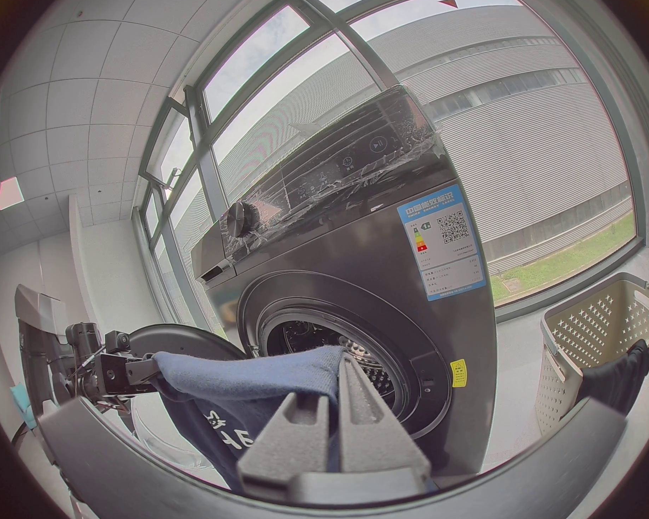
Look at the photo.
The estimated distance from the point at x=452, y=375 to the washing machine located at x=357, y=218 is 24.1 cm.
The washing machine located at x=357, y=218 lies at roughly 19.7 cm from the camera.
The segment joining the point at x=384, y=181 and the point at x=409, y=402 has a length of 33.0 cm.
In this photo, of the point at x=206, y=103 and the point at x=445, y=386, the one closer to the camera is the point at x=445, y=386.
